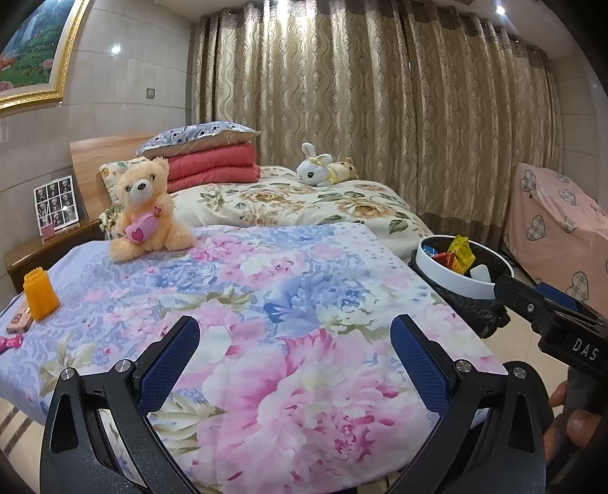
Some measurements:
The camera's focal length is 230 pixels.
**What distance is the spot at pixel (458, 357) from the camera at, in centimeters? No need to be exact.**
18 cm

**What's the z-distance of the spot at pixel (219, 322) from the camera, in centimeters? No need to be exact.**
26 cm

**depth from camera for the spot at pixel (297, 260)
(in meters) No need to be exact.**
0.41 m

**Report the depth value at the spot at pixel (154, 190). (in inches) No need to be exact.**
16 in

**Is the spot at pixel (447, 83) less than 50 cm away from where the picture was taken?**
No

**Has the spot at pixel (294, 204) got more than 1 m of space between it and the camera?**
No

